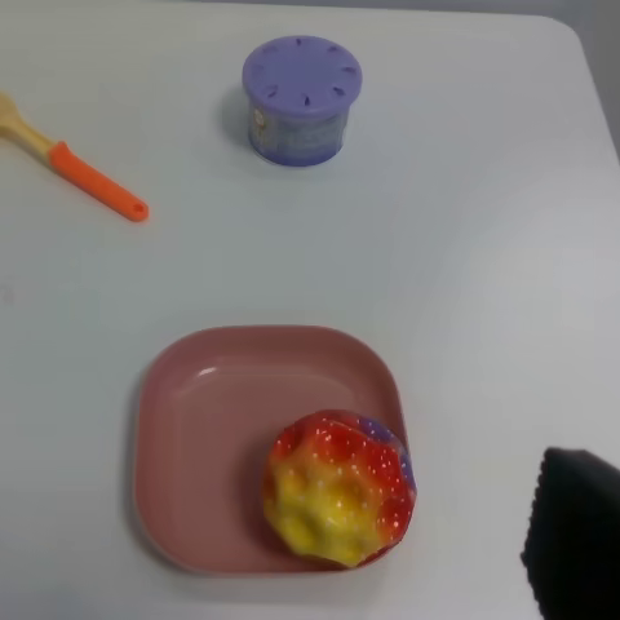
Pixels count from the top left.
### Please work out how wide the ball at column 339, row 488 is.
1) 9.5cm
2) 6.3cm
2

### From where this photo was taken, how far away is the ball at column 339, row 488?
1) 32.2cm
2) 15.7cm
3) 7.6cm
4) 66.1cm
1

